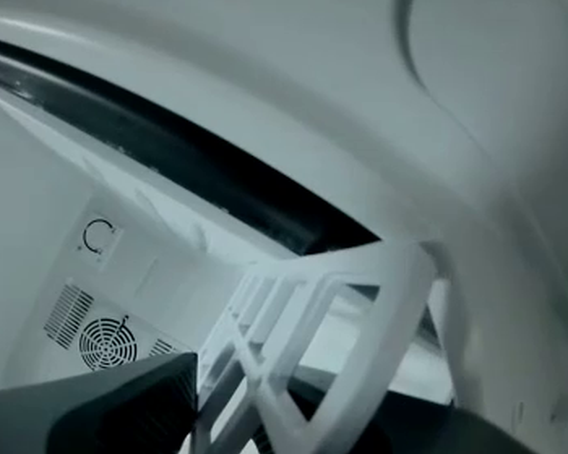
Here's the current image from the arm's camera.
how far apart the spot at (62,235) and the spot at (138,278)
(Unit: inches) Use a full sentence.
The estimated distance from the spot at (138,278) to the spot at (62,235) is 5.0 inches.
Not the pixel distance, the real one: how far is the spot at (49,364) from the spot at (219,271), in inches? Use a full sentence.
As the crow flies, the spot at (49,364) to the spot at (219,271) is 11.5 inches.
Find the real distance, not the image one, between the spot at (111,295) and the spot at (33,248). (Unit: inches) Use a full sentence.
The vector from the spot at (111,295) to the spot at (33,248) has a length of 4.8 inches.
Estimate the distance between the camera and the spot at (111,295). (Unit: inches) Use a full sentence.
The depth of the spot at (111,295) is 10.4 inches.
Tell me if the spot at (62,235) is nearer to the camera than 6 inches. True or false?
false
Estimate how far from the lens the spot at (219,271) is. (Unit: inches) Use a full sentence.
The distance from the camera to the spot at (219,271) is 12.5 inches.
